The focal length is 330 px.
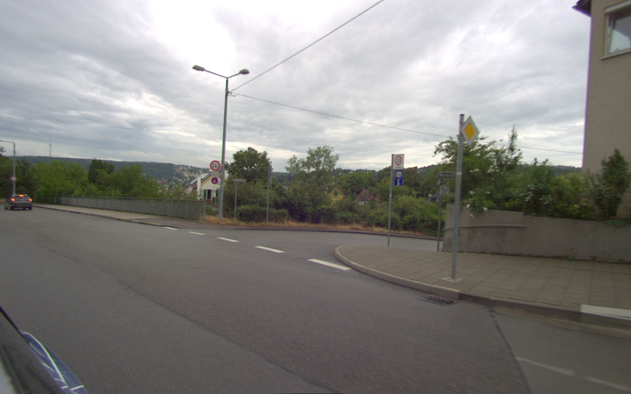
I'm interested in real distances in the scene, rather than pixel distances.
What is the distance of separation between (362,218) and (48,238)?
1936cm

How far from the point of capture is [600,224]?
7606 mm

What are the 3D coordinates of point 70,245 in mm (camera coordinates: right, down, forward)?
(-7709, 1554, 10516)

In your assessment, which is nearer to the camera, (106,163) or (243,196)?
(243,196)

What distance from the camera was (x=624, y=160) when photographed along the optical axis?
7759 mm

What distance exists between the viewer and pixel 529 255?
8434mm

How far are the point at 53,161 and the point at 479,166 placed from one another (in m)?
77.3

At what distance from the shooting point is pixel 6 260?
25.9ft

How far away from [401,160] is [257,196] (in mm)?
11235

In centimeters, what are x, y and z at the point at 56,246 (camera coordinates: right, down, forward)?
(-792, 153, 1020)

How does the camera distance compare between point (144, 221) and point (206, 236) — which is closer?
point (206, 236)

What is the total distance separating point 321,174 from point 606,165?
43535 mm

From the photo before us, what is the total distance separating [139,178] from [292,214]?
33.6 metres

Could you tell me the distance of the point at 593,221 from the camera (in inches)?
303

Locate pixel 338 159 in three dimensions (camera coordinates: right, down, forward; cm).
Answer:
(395, -505, 4701)

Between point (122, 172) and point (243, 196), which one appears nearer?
point (243, 196)

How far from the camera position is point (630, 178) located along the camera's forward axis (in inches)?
326

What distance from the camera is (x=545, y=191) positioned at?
871 centimetres

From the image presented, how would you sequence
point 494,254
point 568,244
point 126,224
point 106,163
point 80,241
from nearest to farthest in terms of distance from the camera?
point 568,244
point 494,254
point 80,241
point 126,224
point 106,163

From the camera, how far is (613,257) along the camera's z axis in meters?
7.44

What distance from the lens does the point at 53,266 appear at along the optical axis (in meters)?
7.28

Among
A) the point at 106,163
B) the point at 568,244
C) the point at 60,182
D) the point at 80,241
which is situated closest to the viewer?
the point at 568,244

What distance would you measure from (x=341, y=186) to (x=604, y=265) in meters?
45.1
